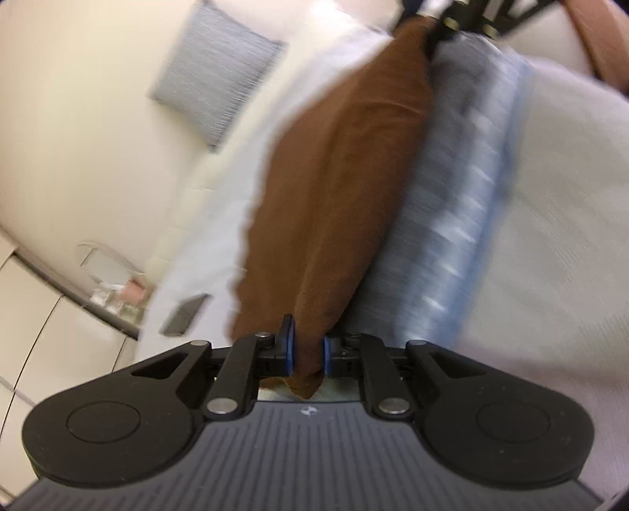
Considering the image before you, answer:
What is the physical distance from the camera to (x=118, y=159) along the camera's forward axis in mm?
1058

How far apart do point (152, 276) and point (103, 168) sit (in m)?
0.594

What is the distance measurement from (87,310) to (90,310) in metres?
0.034

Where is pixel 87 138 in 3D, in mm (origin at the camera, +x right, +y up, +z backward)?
(-1037, 530, -975)

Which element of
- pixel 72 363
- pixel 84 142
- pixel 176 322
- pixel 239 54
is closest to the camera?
pixel 176 322

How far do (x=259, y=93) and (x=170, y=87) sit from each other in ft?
1.100

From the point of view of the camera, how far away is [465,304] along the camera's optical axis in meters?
0.102

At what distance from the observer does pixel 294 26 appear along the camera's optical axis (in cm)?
66.5

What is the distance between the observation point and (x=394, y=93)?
113 mm

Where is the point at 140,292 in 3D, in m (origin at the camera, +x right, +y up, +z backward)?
(-1.033, -0.246, -1.548)

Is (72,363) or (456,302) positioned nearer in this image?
(456,302)

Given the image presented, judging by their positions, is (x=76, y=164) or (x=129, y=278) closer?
(x=76, y=164)

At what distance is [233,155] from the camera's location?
843mm

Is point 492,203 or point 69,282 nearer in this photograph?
point 492,203

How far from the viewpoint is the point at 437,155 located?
119mm

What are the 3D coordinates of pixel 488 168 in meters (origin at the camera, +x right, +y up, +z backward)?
(0.080, 0.038, -0.109)

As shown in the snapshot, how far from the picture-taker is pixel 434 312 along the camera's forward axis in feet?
0.344

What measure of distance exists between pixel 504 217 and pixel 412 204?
4.3 centimetres

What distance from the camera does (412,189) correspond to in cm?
12.0

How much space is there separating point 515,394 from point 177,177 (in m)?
1.271

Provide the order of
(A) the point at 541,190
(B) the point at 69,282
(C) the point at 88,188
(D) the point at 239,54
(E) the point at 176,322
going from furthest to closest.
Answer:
1. (B) the point at 69,282
2. (C) the point at 88,188
3. (D) the point at 239,54
4. (E) the point at 176,322
5. (A) the point at 541,190

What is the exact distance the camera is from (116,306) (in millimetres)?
1699

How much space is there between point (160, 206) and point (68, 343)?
1355mm
